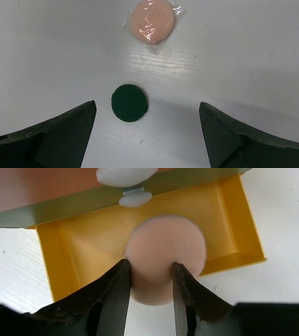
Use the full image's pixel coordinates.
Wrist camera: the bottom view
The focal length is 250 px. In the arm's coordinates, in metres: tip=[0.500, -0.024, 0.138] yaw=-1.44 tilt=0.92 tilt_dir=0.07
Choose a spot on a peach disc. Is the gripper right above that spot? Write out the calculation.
Peach disc: pixel (163, 251)
Where the gripper would land: (150, 266)
Error right in the picture ≈ 0.008 m
Error up in the picture ≈ 0.010 m
Picture right, in the arm's axes = (cos(yaw), sin(yaw)) = (cos(-1.44), sin(-1.44)) = (0.130, -0.991)
Picture up, in the arm's axes = (-sin(yaw), cos(yaw)) = (0.991, 0.130)
Move = error right · picture right + error up · picture up = 0.008 · (0.130, -0.991) + 0.010 · (0.991, 0.130) = (0.011, -0.007) m
New position = tip + move = (0.500, -0.024) + (0.011, -0.007) = (0.511, -0.031) m
Distance to move = √(0.011² + (-0.007)²) = 0.013 m
Lined up (within 0.02 m)? 0.013 < 0.02, so yes
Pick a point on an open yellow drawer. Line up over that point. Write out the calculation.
Open yellow drawer: pixel (236, 218)
Where the gripper would land: (150, 266)
Error right in the picture ≈ 0.091 m
Error up in the picture ≈ 0.042 m
Picture right, in the arm's axes = (cos(yaw), sin(yaw)) = (cos(-1.44), sin(-1.44)) = (0.130, -0.991)
Picture up, in the arm's axes = (-sin(yaw), cos(yaw)) = (0.991, 0.130)
Move = error right · picture right + error up · picture up = 0.091 · (0.130, -0.991) + 0.042 · (0.991, 0.130) = (0.053, -0.085) m
New position = tip + move = (0.500, -0.024) + (0.053, -0.085) = (0.553, -0.109) m
Distance to move = √(0.053² + (-0.085)²) = 0.100 m
Lined up to begin with (within 0.02 m)? 0.100 ≥ 0.02, so no
